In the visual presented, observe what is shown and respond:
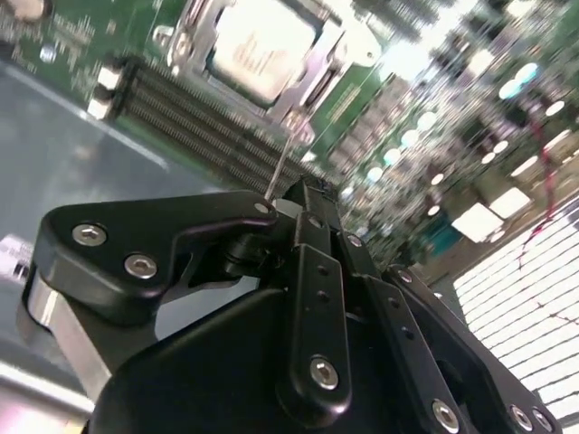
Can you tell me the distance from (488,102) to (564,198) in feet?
0.201

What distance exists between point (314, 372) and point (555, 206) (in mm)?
177

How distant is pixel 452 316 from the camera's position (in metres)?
0.105

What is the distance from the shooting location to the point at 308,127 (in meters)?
0.208

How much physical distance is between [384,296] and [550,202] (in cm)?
14.3

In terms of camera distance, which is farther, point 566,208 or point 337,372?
point 566,208

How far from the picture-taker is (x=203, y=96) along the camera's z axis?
0.664 ft

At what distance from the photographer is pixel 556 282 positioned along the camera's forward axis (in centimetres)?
15.9

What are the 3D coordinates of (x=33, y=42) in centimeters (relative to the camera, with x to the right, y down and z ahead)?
(-14.1, -9.6, 19.8)

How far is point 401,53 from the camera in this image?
0.179 metres

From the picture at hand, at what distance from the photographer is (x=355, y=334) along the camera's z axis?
8.6cm

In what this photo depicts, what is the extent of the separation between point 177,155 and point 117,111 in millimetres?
42

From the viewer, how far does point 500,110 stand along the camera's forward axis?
18.9cm

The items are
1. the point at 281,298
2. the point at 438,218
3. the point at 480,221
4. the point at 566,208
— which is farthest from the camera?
the point at 438,218

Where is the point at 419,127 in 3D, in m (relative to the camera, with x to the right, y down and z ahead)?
(0.073, -0.049, 0.198)

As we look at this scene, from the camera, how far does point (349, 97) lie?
0.195 metres

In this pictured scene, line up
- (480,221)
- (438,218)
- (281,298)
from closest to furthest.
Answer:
(281,298) → (480,221) → (438,218)

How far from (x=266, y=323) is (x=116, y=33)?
187 mm

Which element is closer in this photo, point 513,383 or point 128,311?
point 128,311

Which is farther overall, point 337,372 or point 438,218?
point 438,218

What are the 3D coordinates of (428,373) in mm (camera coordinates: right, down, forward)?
(29, 32, 73)

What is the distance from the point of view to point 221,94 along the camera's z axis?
199 millimetres

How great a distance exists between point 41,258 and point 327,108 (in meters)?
0.164
